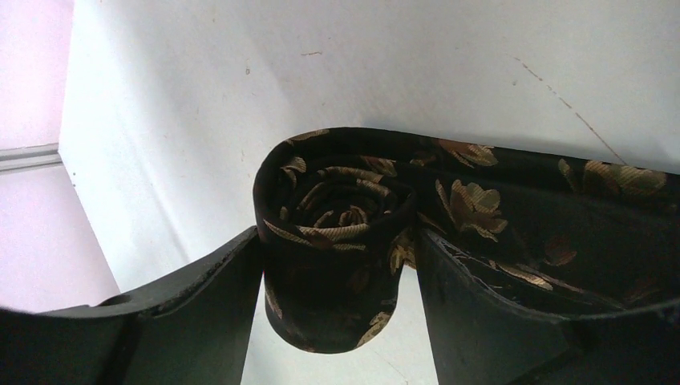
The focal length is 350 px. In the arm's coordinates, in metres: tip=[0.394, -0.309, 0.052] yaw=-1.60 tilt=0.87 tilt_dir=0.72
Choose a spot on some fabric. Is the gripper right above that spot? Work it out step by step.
Fabric: pixel (560, 224)
Where the gripper would land: (336, 234)
Offset right in the image ≈ 0.079 m
Offset up in the image ≈ 0.016 m
Image right, in the arm's axes = (cos(yaw), sin(yaw)) = (cos(-1.60), sin(-1.60)) = (-0.029, -1.000)
Image up, in the arm's axes = (-sin(yaw), cos(yaw)) = (1.000, -0.029)
Move = offset right · image right + offset up · image up = 0.079 · (-0.029, -1.000) + 0.016 · (1.000, -0.029) = (0.014, -0.079) m
Goal = tip + move = (0.394, -0.309) + (0.014, -0.079) = (0.408, -0.388) m
Distance to move = √(0.014² + (-0.079)²) = 0.080 m
Lined up (within 0.02 m)? 0.080 ≥ 0.02, so no
